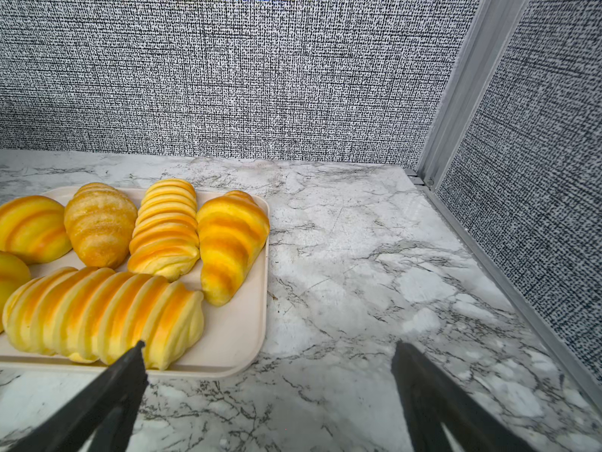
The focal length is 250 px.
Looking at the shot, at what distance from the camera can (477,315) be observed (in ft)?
0.846

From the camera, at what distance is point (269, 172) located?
423 mm

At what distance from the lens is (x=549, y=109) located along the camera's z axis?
0.337 meters

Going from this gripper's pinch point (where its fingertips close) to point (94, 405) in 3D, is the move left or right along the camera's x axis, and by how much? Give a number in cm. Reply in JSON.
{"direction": "left", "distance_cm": 4.6}

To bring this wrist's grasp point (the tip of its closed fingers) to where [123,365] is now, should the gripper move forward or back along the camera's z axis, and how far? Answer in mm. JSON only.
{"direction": "back", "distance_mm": 18}

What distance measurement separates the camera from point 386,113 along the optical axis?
466 mm

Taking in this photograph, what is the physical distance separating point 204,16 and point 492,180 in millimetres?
481

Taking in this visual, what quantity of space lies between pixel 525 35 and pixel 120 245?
0.548 m

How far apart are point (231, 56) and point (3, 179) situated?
400mm

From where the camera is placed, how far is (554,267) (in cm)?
32.5

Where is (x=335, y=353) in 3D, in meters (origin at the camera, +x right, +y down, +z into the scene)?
(0.026, 0.095, 0.211)

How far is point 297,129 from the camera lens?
46.4cm

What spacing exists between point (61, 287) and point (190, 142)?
0.344 meters

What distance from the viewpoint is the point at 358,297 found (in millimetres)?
255

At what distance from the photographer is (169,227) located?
0.233 m

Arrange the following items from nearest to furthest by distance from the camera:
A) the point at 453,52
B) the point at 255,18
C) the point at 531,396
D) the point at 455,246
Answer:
the point at 531,396 → the point at 455,246 → the point at 255,18 → the point at 453,52

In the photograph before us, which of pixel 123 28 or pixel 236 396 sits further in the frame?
pixel 123 28

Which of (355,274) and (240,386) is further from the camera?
(355,274)

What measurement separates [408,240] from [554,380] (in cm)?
15.5

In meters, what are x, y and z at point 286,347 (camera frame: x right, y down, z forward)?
(-0.014, 0.092, 0.209)

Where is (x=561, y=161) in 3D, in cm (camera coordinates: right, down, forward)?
(28.8, -6.7, 32.2)

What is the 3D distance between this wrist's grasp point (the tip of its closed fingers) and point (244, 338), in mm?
122

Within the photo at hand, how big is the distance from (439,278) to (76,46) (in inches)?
23.41

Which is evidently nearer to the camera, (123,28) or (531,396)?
(531,396)

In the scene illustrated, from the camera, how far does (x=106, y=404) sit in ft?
0.226

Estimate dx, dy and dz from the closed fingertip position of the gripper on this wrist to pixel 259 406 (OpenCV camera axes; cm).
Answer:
(-1.8, 6.8, 8.0)

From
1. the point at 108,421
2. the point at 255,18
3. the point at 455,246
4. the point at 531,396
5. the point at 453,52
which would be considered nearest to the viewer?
the point at 108,421
